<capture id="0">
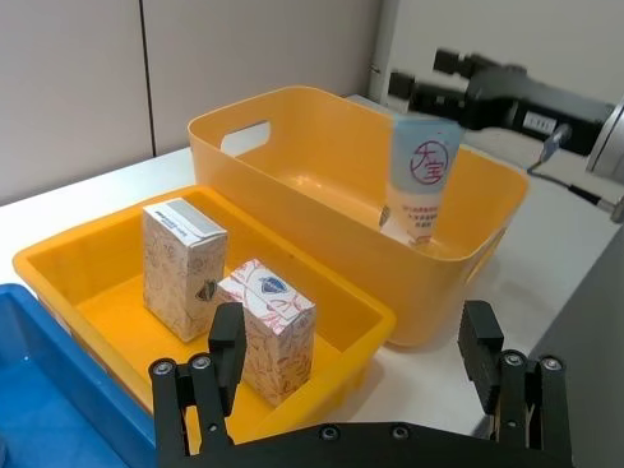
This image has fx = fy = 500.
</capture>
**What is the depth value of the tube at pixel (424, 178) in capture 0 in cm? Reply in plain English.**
Maybe 41.6 cm.

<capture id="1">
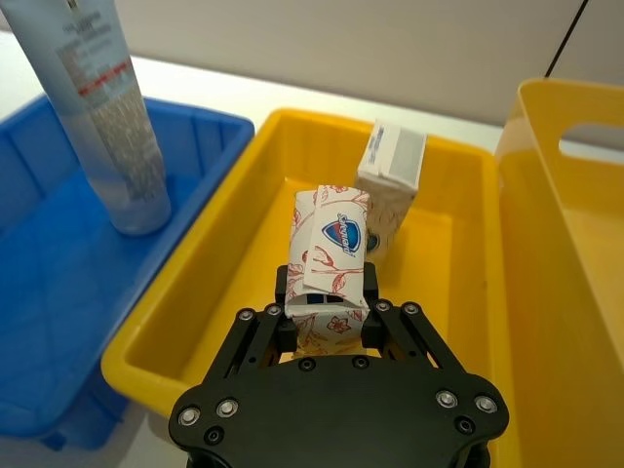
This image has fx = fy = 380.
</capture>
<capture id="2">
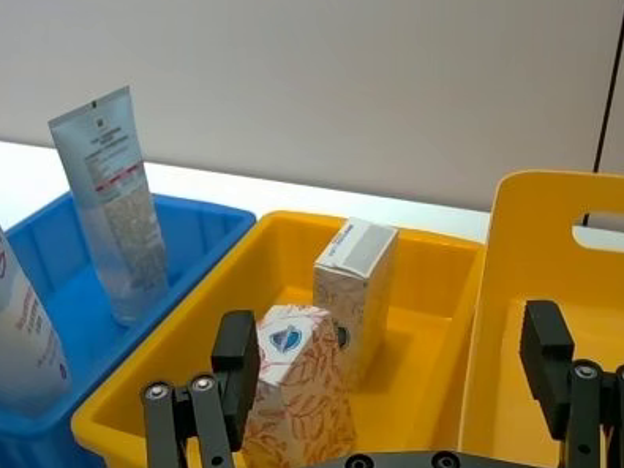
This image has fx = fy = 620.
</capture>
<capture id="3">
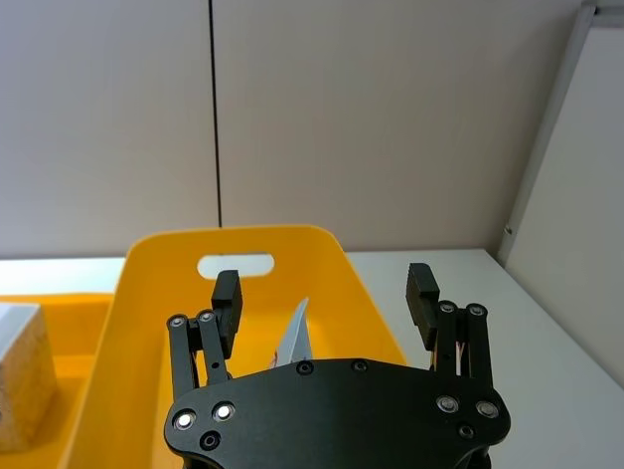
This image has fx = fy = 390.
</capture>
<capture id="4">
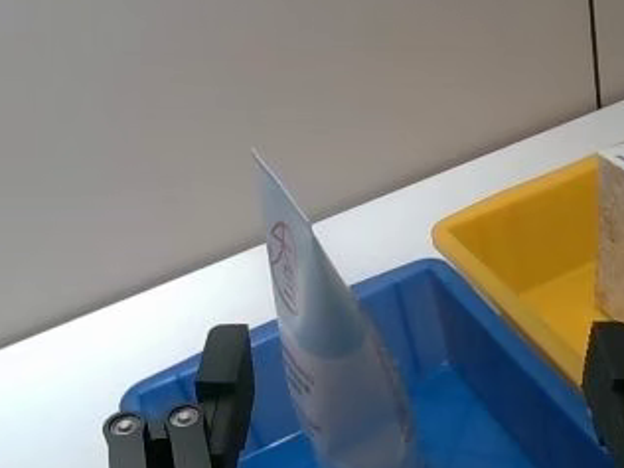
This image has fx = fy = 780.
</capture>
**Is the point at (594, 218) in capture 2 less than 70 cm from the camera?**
Yes.

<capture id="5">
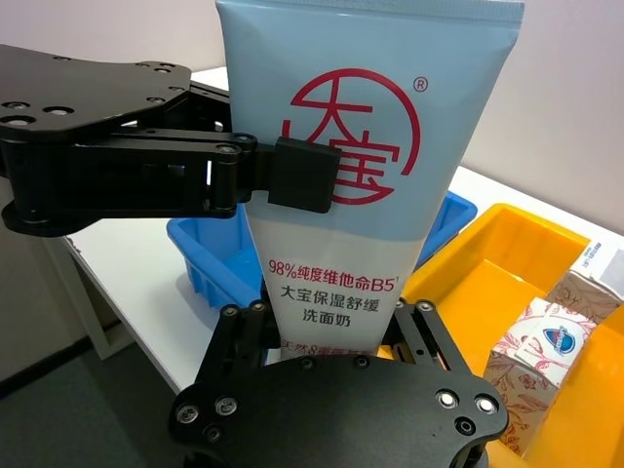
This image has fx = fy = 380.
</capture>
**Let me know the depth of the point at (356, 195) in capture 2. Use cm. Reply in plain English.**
The camera is 63.7 cm from the point at (356, 195) in capture 2.

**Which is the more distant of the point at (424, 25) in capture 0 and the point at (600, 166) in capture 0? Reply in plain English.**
The point at (424, 25) in capture 0 is more distant.

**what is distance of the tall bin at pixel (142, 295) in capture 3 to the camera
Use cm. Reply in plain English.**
35.3 cm from the camera.

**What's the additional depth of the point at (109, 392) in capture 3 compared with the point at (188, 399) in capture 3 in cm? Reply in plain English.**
I'd say 13.6 cm.

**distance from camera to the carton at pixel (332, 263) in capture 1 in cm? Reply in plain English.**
I'd estimate 14.6 cm.

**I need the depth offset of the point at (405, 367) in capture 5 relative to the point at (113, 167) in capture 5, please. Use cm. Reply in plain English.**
3.2 cm more distance.

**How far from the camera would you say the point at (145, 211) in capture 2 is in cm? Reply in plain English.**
44.0 cm from the camera.

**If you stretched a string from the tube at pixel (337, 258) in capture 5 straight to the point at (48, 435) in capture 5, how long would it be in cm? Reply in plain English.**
Just about 98.4 cm.

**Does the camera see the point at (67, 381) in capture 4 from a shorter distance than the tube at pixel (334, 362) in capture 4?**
No.

